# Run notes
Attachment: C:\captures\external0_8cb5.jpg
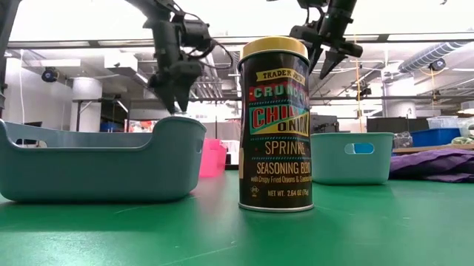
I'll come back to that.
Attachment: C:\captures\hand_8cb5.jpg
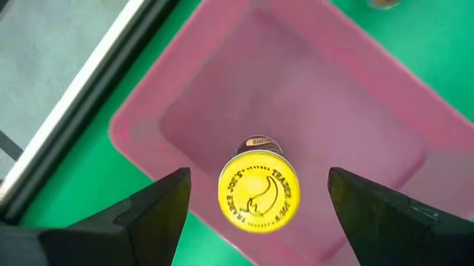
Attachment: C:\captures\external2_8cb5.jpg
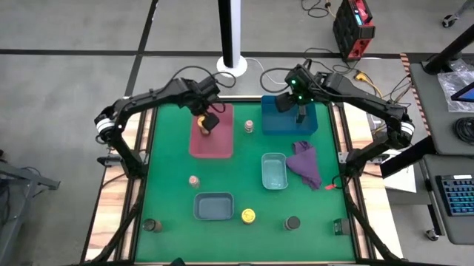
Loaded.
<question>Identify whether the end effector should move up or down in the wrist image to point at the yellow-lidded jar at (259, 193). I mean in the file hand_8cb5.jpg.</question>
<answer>It has to go down to point at the yellow-lidded jar at (259, 193).</answer>
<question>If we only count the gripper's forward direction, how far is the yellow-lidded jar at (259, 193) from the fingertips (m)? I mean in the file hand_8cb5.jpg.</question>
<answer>0.024 meters or so.</answer>
